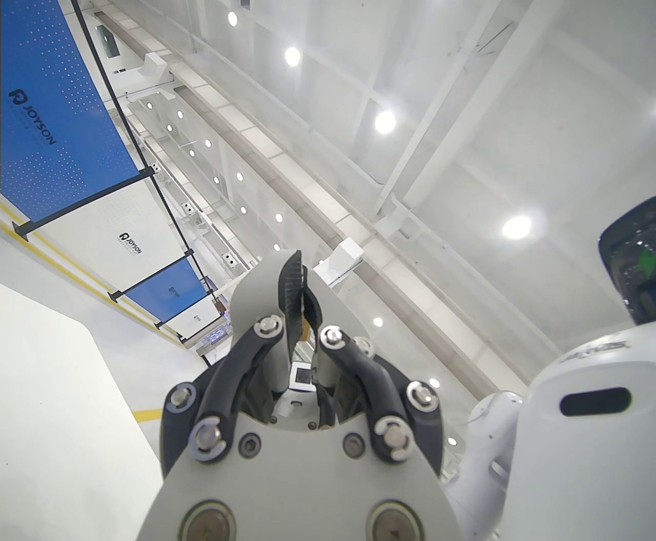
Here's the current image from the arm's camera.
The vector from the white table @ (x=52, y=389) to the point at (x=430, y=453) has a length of 0.53 m.
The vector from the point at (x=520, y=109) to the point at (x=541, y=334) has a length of 3.57 m.
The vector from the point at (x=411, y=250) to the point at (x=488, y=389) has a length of 3.02 m.
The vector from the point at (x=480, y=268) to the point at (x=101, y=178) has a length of 5.24 m.
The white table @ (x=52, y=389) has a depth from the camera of 0.34 m.
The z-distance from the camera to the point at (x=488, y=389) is 4.46 m.
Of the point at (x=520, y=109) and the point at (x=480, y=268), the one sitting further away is the point at (x=480, y=268).
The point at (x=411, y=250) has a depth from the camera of 5.03 m.
